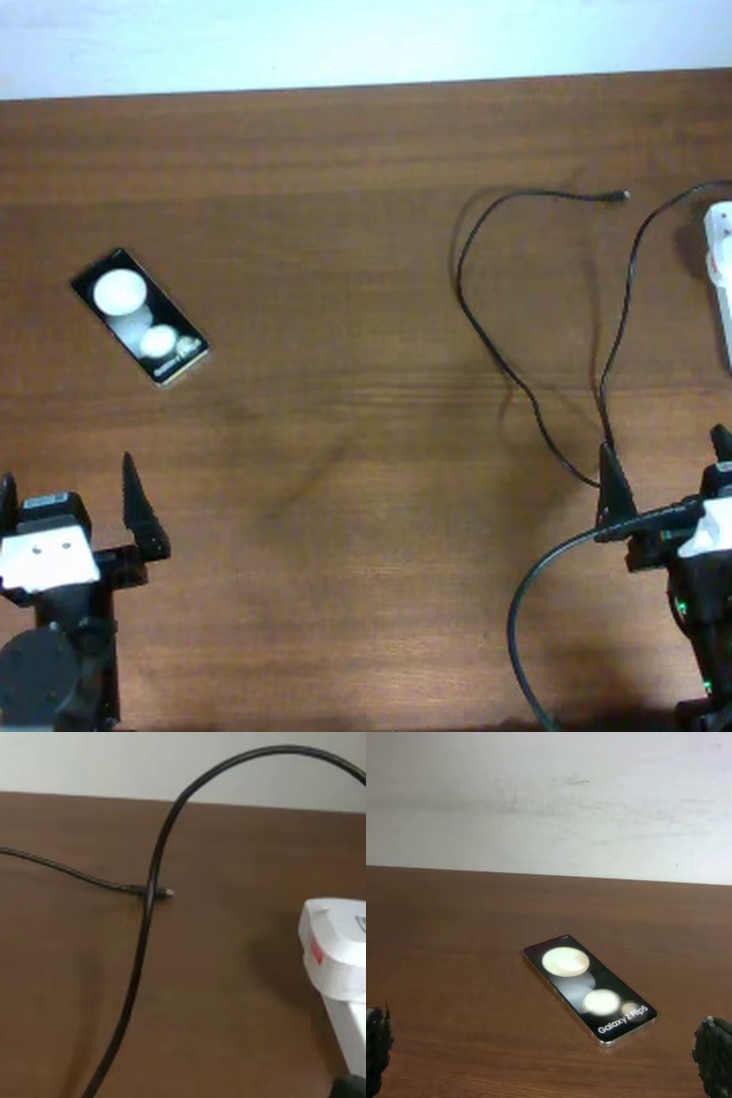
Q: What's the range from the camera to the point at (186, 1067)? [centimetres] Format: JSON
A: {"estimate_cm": 34.4}
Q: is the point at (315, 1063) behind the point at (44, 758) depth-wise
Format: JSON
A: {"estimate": false}
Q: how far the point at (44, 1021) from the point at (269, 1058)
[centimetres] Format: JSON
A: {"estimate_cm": 11.8}
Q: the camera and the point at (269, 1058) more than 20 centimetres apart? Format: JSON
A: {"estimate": true}
